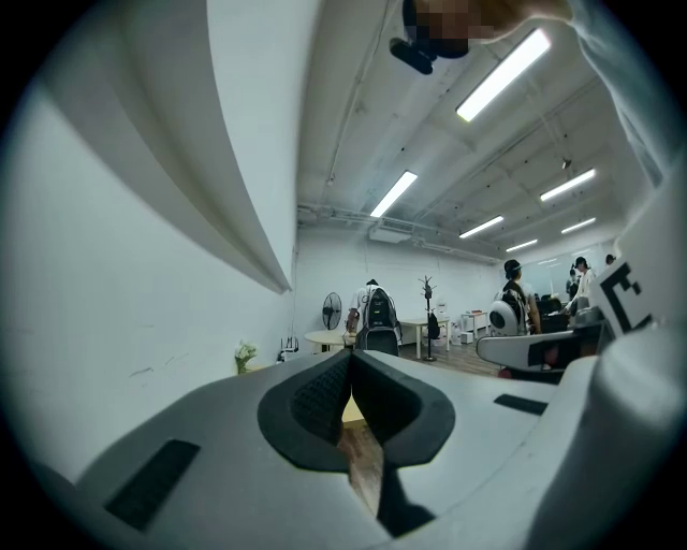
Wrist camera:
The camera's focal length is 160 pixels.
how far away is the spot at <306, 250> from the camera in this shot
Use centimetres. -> The spot at <306, 250> sits about 362.7 centimetres away.
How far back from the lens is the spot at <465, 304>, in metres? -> Depth: 4.506 metres.
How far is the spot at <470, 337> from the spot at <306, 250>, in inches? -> approx 182.8 inches
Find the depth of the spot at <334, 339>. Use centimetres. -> The camera is 182.7 centimetres from the spot at <334, 339>.
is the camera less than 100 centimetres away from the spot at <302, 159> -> No
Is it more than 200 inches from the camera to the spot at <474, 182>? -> No
